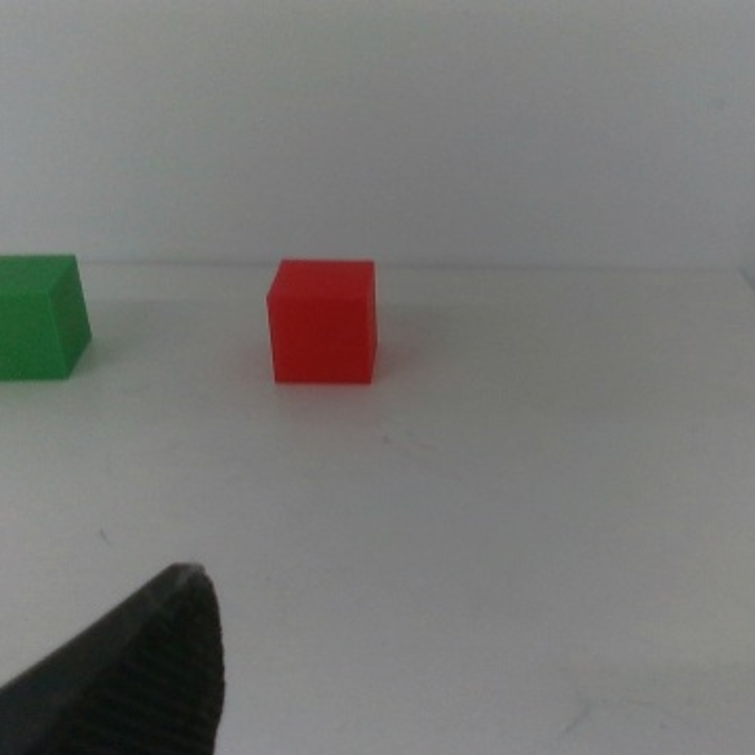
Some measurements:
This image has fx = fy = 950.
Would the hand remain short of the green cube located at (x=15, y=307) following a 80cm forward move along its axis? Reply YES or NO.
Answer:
NO
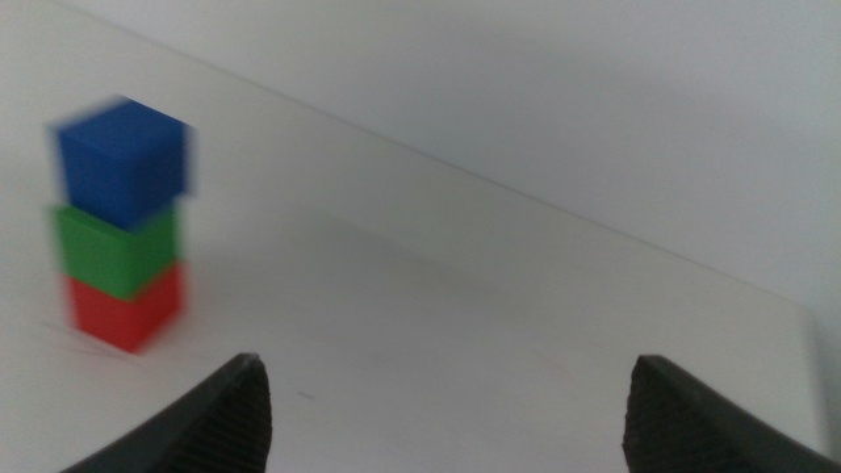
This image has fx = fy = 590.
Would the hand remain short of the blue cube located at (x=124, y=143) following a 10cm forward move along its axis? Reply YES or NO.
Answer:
YES
